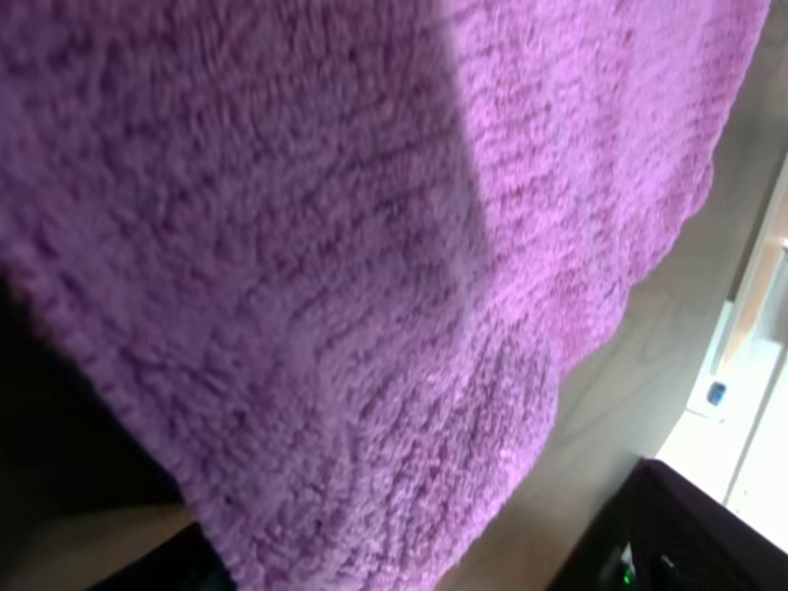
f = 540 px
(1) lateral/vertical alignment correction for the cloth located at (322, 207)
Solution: 0.8 in to the left, 2.0 in up.
